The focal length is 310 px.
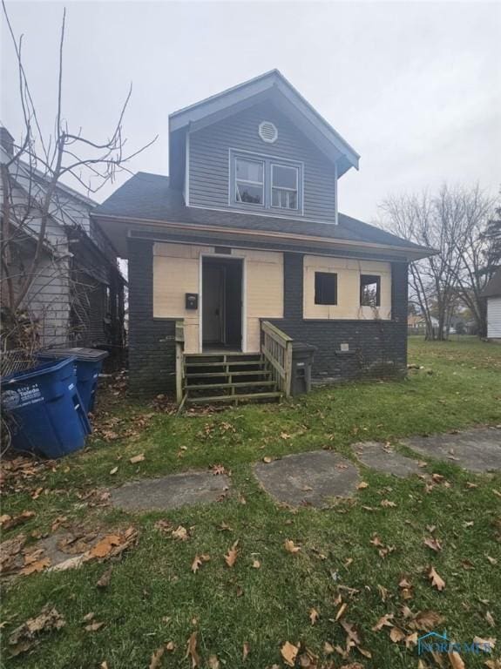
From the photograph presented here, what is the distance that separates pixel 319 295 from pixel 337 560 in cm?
680

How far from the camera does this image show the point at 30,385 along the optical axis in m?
3.56

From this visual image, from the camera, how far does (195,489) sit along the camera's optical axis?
10.3 feet

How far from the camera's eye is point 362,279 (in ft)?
29.0

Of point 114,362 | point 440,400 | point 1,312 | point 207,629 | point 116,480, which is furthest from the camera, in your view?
point 114,362

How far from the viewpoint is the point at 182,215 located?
23.5 feet

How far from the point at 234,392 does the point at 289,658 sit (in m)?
4.94

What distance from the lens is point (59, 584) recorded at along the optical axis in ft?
6.49

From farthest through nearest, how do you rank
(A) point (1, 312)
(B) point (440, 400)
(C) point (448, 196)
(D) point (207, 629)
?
1. (C) point (448, 196)
2. (B) point (440, 400)
3. (A) point (1, 312)
4. (D) point (207, 629)

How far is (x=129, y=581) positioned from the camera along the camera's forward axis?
200 centimetres

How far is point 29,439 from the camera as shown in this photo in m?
3.74

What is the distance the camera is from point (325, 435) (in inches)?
178

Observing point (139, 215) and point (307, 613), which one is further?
point (139, 215)

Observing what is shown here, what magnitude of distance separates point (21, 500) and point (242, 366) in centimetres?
496

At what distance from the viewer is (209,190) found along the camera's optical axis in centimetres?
823

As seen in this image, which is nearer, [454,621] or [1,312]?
[454,621]

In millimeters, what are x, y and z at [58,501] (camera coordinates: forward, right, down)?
(2939, -1822, 1586)

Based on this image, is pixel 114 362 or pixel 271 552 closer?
pixel 271 552

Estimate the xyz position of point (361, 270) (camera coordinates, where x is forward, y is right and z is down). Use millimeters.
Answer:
(8562, 3065, -1774)

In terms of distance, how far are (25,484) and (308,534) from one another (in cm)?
291

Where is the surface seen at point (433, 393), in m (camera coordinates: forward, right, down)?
(7.08, 4.19, 1.35)

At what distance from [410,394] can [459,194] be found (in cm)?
2599

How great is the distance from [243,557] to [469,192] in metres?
31.7
